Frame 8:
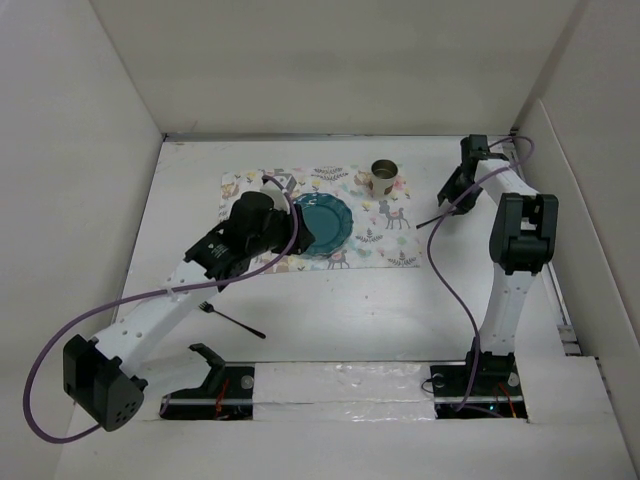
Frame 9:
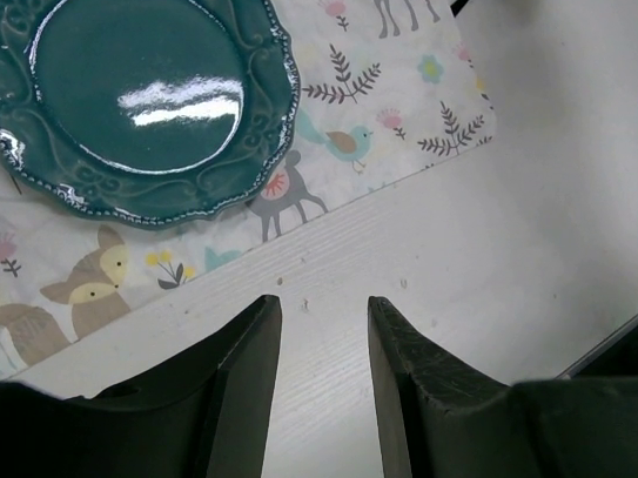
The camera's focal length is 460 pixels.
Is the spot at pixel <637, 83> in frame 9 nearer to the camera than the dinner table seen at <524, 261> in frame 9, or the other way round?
the dinner table seen at <524, 261> in frame 9
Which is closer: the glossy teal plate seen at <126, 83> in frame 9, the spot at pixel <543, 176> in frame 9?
the glossy teal plate seen at <126, 83> in frame 9
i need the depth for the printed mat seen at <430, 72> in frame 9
about 0.411 meters
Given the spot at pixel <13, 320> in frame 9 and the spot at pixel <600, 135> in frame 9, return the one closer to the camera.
the spot at pixel <13, 320> in frame 9
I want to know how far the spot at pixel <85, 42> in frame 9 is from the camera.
about 0.303 meters
